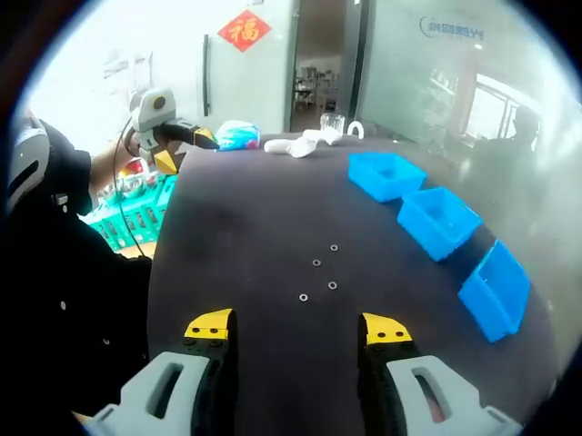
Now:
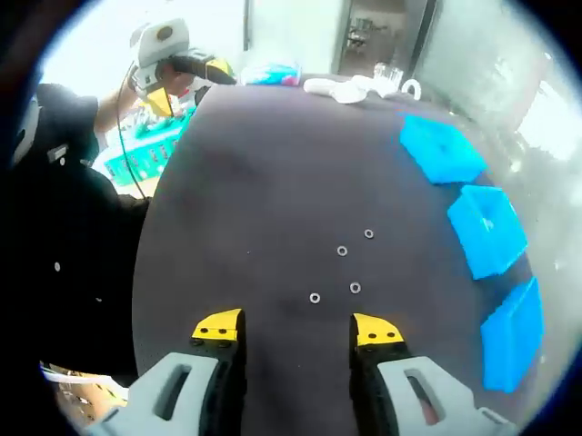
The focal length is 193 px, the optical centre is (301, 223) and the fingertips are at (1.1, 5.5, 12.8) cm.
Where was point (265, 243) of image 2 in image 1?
[255, 266]
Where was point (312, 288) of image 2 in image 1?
[298, 291]
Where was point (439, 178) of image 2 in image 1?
[385, 197]
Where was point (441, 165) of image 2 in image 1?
[384, 187]
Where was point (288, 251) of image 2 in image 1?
[274, 268]
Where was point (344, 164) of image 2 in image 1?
[306, 203]
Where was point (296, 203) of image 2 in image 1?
[275, 235]
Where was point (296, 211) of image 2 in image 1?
[276, 241]
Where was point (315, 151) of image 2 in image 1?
[282, 197]
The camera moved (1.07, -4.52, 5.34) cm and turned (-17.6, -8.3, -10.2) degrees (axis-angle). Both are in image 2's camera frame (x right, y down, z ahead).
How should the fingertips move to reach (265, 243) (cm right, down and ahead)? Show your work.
Match in image 1: (255, 266)
Lens distortion: small
Corrected for the turn = (255, 266) rotated by (17.6, 8.3, 10.2) degrees = (283, 200)
Shift in y = 200 − 243 = -43 px
Pixels from centre = 200 − 223 = -23 px
Depth = (focal length × move down − pixels from centre × move ahead) ÷ shift = (193 × (-4.52) − (-23) × 5.34) ÷ (-43) = (-872.36 − (-122.82)) ÷ (-43) = -749.54 ÷ (-43) = 17.4 cm
Right of the camera = (x − centre x) × depth ÷ focal length = (265 − 301) × 17.4 ÷ 193 = -3.2 cm
Down from the camera = (y − centre y) × depth ÷ focal length = (243 − 223) × 17.4 ÷ 193 = 1.8 cm
From the fingertips = (right, down, depth) − fingertips = (-3.2, 1.8, 17.4) − (1.1, 5.5, 12.8) = (-4.3, -3.7, 4.6) cm
Between the fingers? no
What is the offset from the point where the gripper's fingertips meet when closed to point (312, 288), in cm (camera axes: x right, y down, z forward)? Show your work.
Match in image 1: (298, 291)
Lens distortion: small
Corrected for the turn = (298, 291) rotated by (17.6, 8.3, 10.2) degrees = (319, 230)
Shift in y = 230 − 288 = -58 px
Pixels from centre = 230 − 223 = 7 px
Depth = (focal length × move down − pixels from centre × move ahead) ÷ shift = (193 × (-4.52) − 7 × 5.34) ÷ (-58) = (-872.36 − 37.38) ÷ (-58) = -909.74 ÷ (-58) = 15.7 cm
Right of the camera ≈ 1.0 cm
Down from the camera ≈ 5.5 cm
From the fingertips = (right, down, depth) − fingertips = (1.0, 5.5, 15.7) − (1.1, 5.5, 12.8) = (-0.1, 0.0, 2.9) cm
Between the fingers? no
